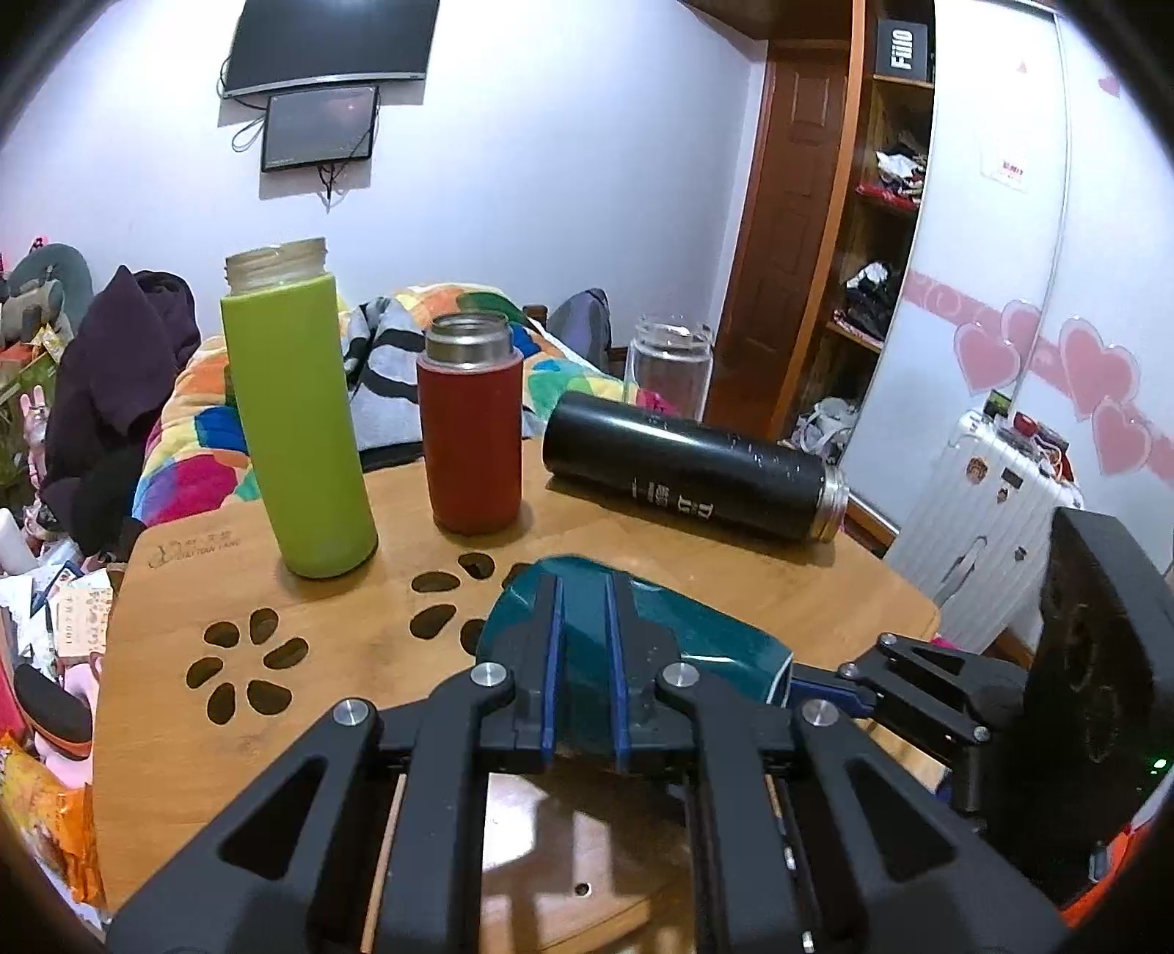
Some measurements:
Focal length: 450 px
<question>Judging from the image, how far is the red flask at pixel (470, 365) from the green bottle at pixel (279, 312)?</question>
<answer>They're about 10.3 cm apart.</answer>
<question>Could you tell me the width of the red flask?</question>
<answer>About 5.7 cm.</answer>
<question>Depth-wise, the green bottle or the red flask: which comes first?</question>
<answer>It looks like the green bottle is nearer.</answer>
